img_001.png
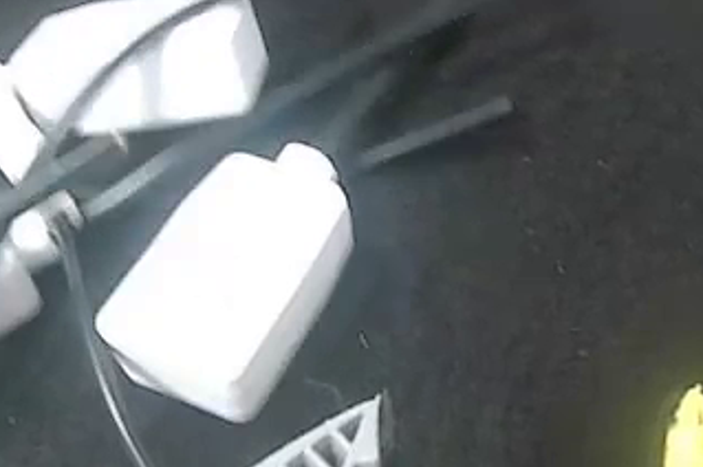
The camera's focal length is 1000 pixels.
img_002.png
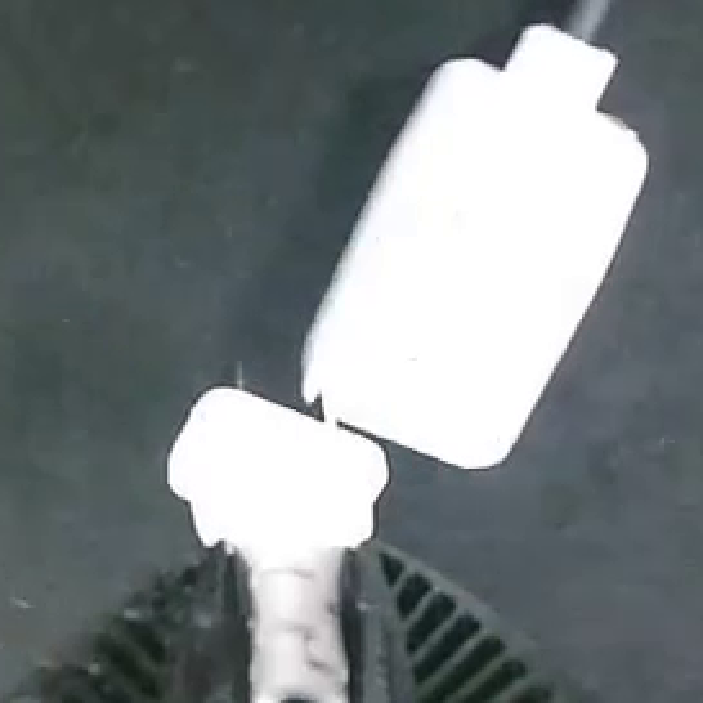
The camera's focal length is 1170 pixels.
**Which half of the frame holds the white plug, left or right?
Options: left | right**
right

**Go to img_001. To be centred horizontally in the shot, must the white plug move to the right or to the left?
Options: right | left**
right

